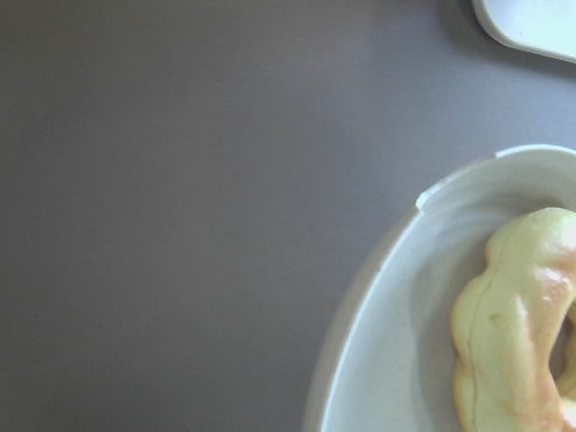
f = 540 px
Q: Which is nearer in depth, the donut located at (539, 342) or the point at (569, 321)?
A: The donut located at (539, 342).
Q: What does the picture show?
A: A pale, bumpy ring-shaped item sits in a whitish bowl-like container on a dark grey surface, with part of another white object in the top right corner.
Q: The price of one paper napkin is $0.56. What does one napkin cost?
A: One napkin costs $0.56.
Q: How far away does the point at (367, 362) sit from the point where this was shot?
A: 173 mm.
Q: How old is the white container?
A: I can't tell the container's age from the photo.
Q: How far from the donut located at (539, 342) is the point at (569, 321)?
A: 39 mm.
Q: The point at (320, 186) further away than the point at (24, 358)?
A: Yep.
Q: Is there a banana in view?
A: No, there is no banana in view.
